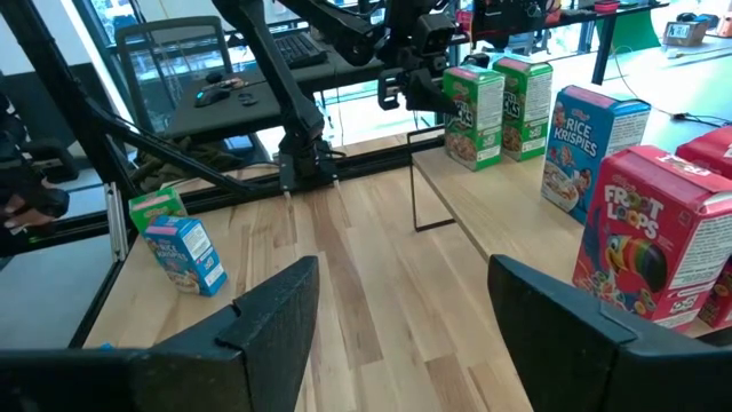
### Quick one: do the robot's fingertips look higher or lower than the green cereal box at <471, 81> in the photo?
Lower

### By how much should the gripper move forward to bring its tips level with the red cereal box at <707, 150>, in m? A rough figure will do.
0.15 m

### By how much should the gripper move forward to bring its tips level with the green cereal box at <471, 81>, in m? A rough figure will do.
0.37 m

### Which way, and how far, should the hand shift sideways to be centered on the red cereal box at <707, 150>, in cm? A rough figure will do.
Right by 21 cm

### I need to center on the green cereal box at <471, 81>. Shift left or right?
Right

